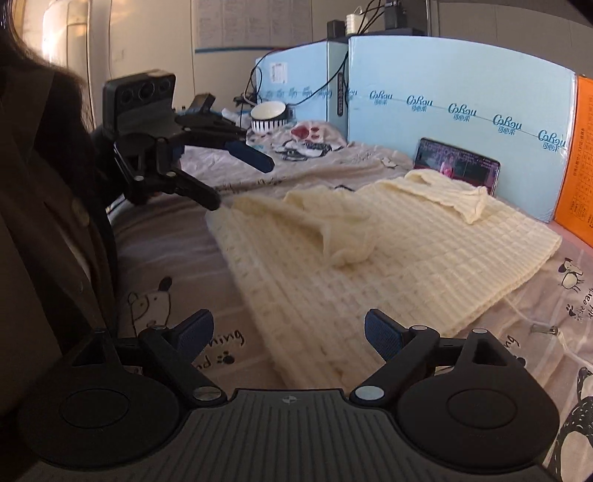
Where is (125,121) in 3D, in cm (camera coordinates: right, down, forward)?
(-17.0, -13.1, 23.1)

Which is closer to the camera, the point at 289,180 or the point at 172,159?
the point at 172,159

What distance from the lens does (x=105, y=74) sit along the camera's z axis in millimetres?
1427

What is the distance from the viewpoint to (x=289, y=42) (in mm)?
2135

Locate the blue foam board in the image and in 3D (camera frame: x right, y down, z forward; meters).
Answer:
[463,93], at (0.291, -0.255, 0.336)

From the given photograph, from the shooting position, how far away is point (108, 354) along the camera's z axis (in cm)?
6.3

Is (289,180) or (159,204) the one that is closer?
(159,204)

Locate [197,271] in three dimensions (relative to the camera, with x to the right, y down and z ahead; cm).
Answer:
(-7.8, 2.0, 23.0)

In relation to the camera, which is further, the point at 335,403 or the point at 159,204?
the point at 159,204

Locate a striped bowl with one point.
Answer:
(269, 115)

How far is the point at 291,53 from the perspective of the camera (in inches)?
22.39

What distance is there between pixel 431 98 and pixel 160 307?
498 millimetres

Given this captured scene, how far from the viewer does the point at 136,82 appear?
8.40 inches

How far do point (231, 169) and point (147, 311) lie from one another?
32.8 cm

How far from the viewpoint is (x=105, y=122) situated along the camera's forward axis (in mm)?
219

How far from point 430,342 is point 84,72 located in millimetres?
2385

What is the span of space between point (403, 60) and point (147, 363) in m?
0.546

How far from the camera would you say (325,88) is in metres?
0.525

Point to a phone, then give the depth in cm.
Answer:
[456, 167], 39.3 cm

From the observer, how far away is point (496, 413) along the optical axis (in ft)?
0.124
